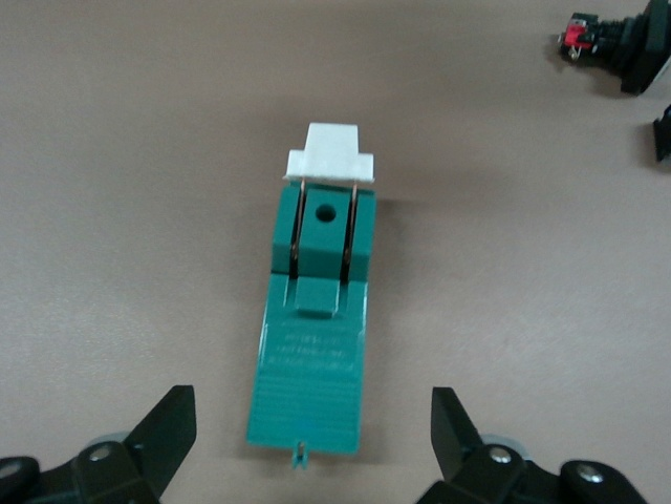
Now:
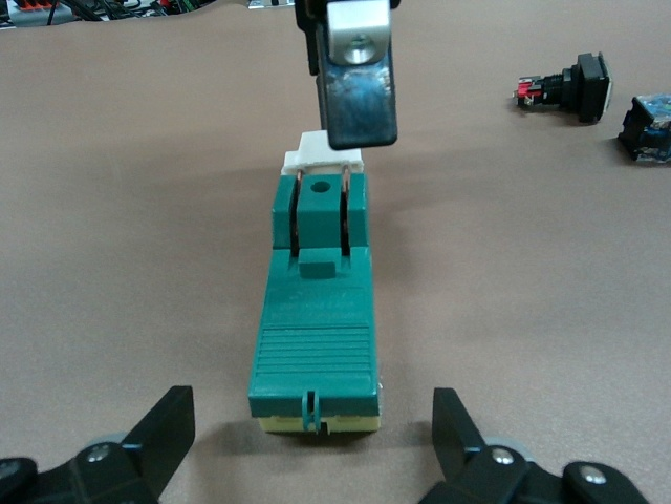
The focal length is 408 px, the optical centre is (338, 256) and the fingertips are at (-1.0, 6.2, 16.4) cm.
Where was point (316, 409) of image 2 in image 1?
[305, 458]
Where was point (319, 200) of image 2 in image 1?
[322, 234]
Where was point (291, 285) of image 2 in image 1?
[288, 322]
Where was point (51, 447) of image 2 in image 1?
[55, 442]
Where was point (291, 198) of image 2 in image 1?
[295, 216]
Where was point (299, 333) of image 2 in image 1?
[291, 381]
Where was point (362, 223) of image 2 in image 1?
[364, 265]
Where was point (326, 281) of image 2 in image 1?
[321, 323]
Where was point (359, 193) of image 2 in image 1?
[365, 232]
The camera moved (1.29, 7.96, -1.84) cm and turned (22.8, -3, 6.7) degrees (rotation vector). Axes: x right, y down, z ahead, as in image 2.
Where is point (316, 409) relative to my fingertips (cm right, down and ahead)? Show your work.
Same point in image 1: (305, 458)
Lens distortion: small
With the camera's turn undone = (305, 458) rotated by (-22.8, 3, -6.7) degrees = (363, 729)
Disparity in y = 729 - 409 = 320 px
Pixels from centre = 729 - 256 = 473 px
Depth = (focal length * move down - pixels from centre * move ahead) / disparity = (408 * 7.96 - 473 * (-1.84)) / 320 = (3247.68 - (-870.32)) / 320 = 4118 / 320 = 12.9 cm
Right of the camera = (x - centre x) * depth / focal length = (316 - 338) * 12.9 / 408 = -0.7 cm
Down from the camera = (y - centre y) * depth / focal length = (409 - 256) * 12.9 / 408 = 4.8 cm
Offset = (right, down, depth) - fingertips = (-0.7, 4.8, 12.9) - (-1.0, 6.2, 16.4) = (0.3, -1.4, -3.5) cm
Between the fingers? maybe
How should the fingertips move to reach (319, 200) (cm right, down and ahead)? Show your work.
Same point in image 1: (322, 234)
Lens distortion: small
With the camera's turn undone = (322, 234) rotated by (-22.8, 3, -6.7) degrees = (351, 403)
Disparity in y = 403 - 200 = 203 px
Pixels from centre = 403 - 256 = 147 px
Depth = (focal length * move down - pixels from centre * move ahead) / disparity = (408 * 7.96 - 147 * (-1.84)) / 203 = (3247.68 - (-270.48)) / 203 = 3518.16 / 203 = 17.3 cm
Right of the camera = (x - centre x) * depth / focal length = (319 - 338) * 17.3 / 408 = -0.8 cm
Down from the camera = (y - centre y) * depth / focal length = (200 - 256) * 17.3 / 408 = -2.4 cm
Offset = (right, down, depth) - fingertips = (-0.8, -2.4, 17.3) - (-1.0, 6.2, 16.4) = (0.2, -8.6, 0.9) cm
Between the fingers? no
